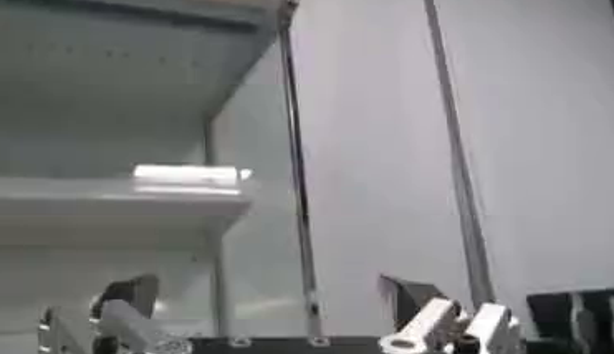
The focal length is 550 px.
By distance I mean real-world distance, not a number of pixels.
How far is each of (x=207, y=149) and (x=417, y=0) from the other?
1305 millimetres

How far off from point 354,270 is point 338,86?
0.675 metres

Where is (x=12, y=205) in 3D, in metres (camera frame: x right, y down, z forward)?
(-0.578, 0.058, 1.009)

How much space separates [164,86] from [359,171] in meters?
0.850

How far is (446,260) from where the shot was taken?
2.074m

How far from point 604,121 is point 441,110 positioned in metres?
0.939

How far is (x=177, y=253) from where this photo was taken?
1.416 metres

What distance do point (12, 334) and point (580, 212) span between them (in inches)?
87.55

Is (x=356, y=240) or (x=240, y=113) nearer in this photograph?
(x=240, y=113)

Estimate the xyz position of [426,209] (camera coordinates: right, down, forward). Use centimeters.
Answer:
(42.9, 11.6, 209.4)

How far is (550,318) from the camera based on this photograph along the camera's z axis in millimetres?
2157

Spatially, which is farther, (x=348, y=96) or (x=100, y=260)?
(x=348, y=96)

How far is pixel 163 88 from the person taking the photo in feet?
4.584

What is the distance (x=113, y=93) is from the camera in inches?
54.73

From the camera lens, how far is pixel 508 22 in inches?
101.91

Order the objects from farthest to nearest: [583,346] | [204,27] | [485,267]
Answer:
1. [485,267]
2. [583,346]
3. [204,27]

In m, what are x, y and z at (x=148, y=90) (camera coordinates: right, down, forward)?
(-0.421, -0.229, 1.395)

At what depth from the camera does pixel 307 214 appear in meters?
1.033

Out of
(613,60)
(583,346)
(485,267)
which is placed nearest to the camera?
(583,346)

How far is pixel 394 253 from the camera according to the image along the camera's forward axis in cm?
196.6

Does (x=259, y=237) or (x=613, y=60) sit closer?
(x=259, y=237)

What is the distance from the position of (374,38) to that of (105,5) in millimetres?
1354

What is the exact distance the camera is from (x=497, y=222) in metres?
2.241
